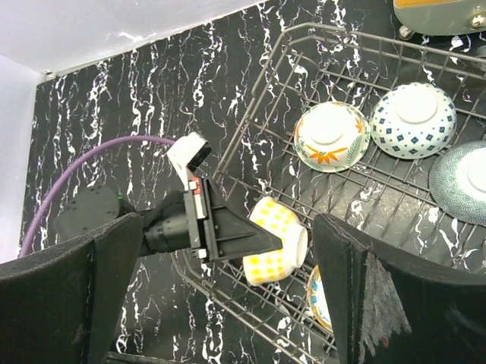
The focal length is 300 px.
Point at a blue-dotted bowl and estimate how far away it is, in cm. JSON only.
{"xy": [414, 119], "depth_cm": 40.0}
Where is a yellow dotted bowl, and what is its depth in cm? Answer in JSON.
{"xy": [274, 265], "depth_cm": 36.9}
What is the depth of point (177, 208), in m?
0.36
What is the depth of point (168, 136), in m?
0.65
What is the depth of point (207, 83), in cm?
63.3
